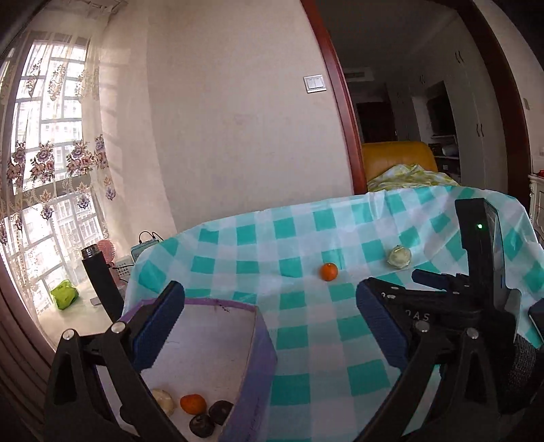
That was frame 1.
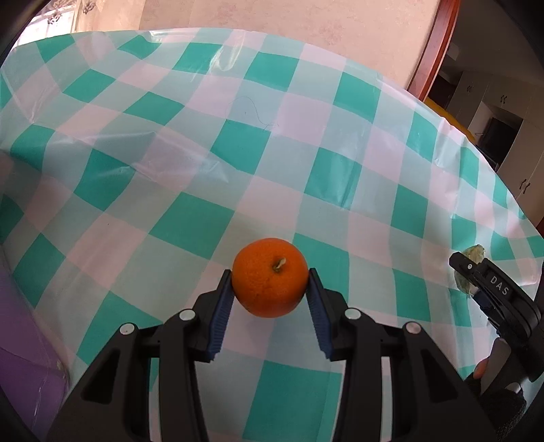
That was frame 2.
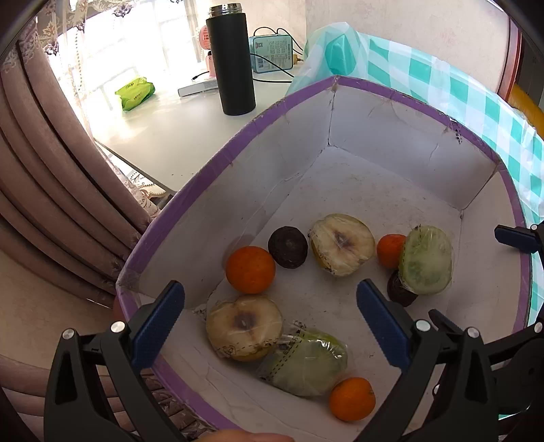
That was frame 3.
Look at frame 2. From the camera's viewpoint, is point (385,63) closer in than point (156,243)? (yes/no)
No.

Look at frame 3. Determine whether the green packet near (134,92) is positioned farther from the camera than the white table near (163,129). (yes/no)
Yes.

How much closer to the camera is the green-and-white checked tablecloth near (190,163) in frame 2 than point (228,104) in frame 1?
689 mm.

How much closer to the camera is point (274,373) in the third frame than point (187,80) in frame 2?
84 mm.

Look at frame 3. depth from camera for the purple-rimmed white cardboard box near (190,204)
129 mm.

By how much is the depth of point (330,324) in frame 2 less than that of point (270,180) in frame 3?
143 mm.

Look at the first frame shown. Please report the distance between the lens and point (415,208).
509 mm.

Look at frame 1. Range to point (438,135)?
2184 mm.

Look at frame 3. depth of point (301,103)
186 mm.

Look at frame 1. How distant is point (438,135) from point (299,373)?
3494 mm.

